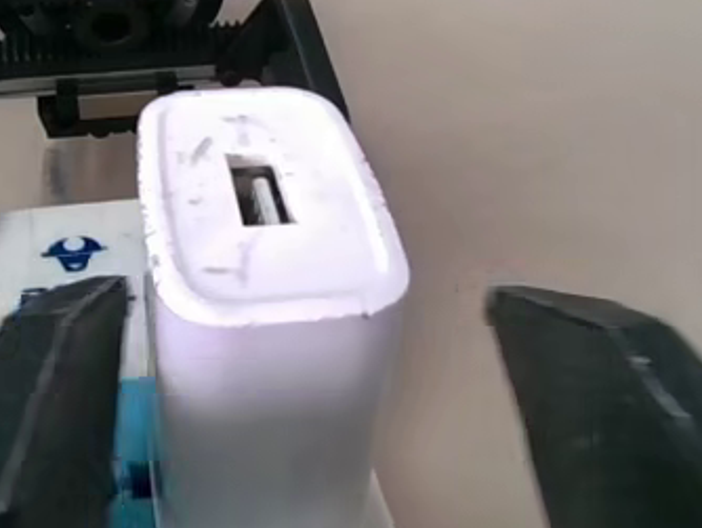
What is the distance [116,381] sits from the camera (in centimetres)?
9.6

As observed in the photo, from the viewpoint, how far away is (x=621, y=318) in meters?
0.088

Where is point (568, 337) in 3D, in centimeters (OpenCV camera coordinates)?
(2.2, 0.7, 8.9)

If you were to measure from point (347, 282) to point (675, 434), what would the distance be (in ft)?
0.110

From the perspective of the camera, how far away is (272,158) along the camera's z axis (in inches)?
4.09

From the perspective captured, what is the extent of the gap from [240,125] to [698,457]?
6.6cm

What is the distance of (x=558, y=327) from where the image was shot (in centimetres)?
9.1

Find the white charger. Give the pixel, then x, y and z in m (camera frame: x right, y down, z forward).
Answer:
(270,354), at (-0.009, 0.009, 0.086)

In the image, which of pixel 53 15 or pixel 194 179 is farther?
pixel 53 15

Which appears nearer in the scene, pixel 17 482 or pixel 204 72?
pixel 17 482

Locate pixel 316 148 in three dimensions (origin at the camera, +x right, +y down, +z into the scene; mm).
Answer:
(-5, -15, 106)

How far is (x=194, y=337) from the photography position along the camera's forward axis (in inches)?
3.29

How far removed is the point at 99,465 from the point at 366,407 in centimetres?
3.0

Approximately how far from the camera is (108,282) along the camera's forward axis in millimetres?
101

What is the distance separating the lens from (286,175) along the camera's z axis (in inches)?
3.99

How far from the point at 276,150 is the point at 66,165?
0.138 meters

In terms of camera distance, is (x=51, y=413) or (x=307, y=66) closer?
(x=51, y=413)

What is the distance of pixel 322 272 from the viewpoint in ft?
0.293
